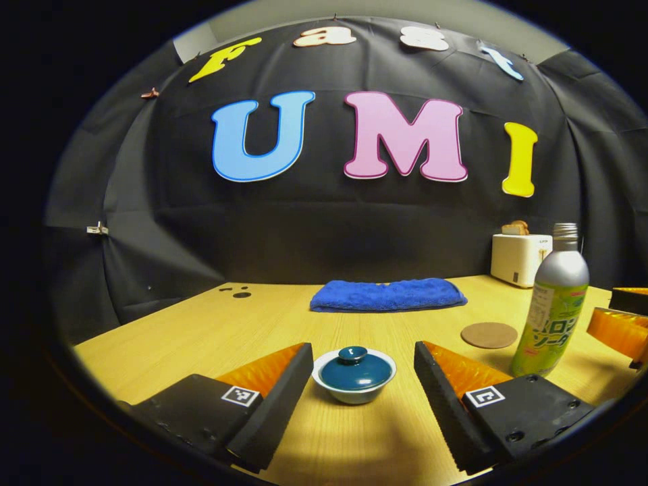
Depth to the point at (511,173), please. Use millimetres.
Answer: Somewhere near 478 mm.
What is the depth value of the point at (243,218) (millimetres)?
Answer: It's about 630 mm away.
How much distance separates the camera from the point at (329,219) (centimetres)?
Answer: It's 60.5 cm away.
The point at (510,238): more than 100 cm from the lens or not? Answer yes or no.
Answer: No.
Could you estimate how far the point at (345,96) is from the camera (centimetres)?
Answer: Its depth is about 51.1 cm.
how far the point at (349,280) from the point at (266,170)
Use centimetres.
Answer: About 44.6 cm.
